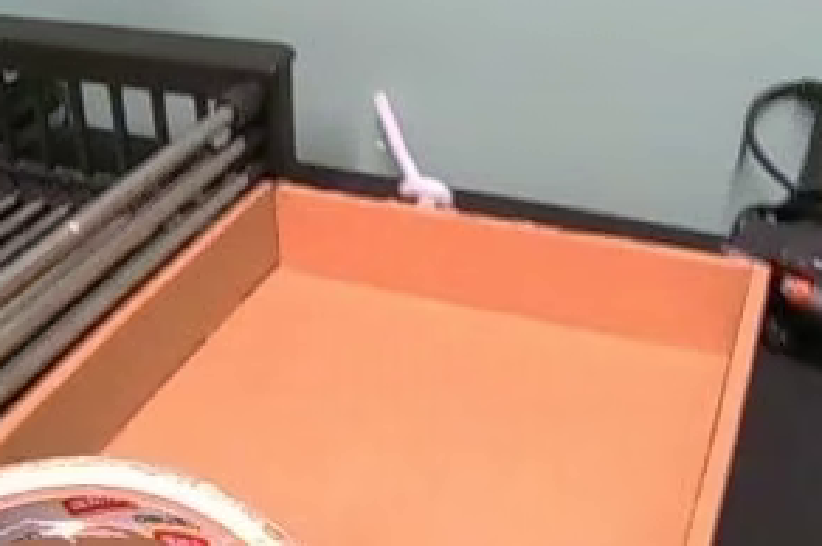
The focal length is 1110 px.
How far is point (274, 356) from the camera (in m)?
0.425
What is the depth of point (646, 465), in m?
0.359
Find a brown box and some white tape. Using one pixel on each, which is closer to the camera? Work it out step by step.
Brown box: pixel (479, 412), depth ≈ 38.8 cm
White tape: pixel (68, 496), depth ≈ 19.8 cm
Compare the depths: 19.8 < 38.8
Answer: white tape
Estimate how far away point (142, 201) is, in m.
0.403
